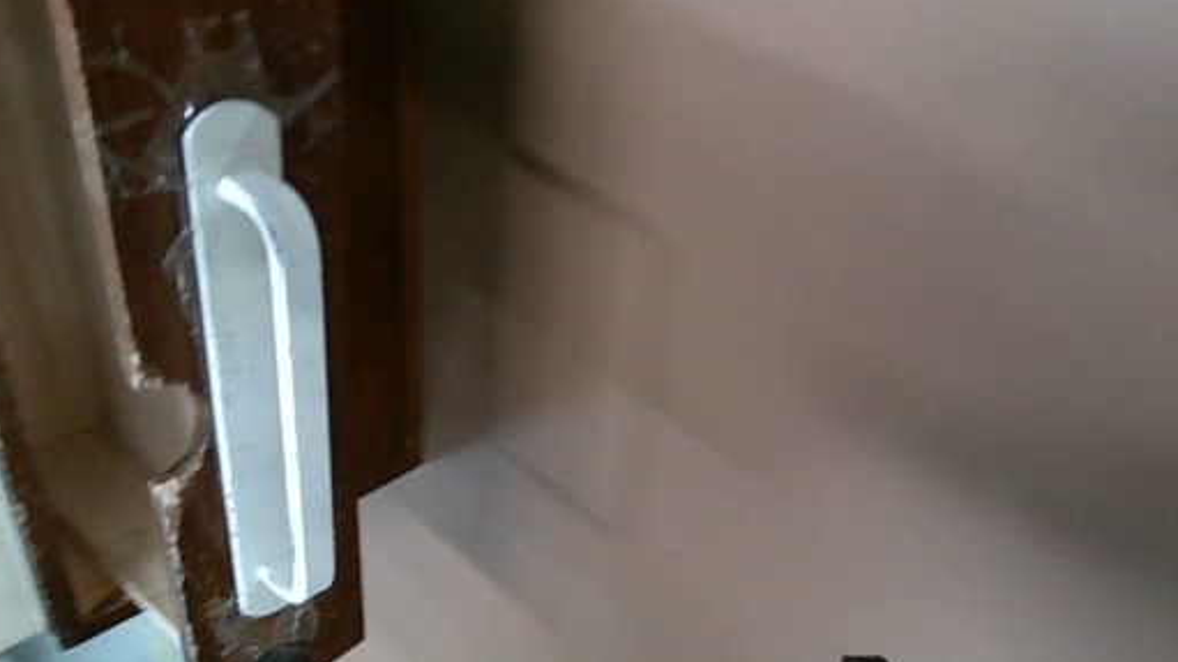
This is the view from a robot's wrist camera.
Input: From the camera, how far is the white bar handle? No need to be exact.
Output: 12 inches.
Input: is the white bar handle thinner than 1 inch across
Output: No.
